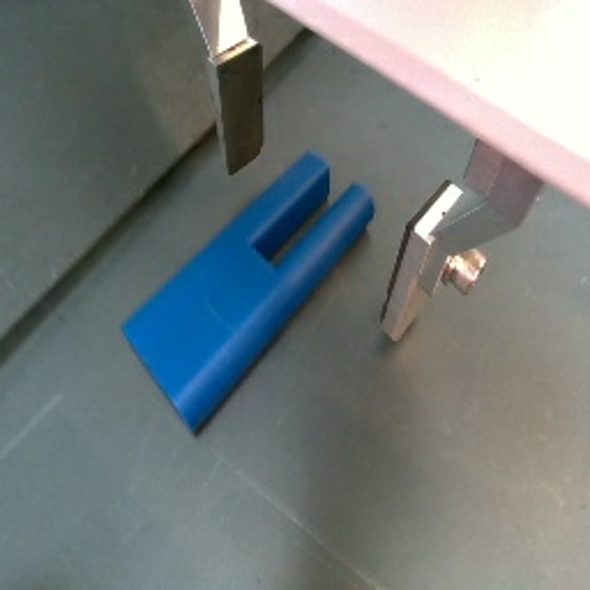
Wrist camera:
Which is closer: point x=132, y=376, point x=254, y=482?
point x=254, y=482

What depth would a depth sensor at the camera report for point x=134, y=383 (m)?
0.132

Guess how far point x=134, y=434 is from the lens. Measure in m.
0.122

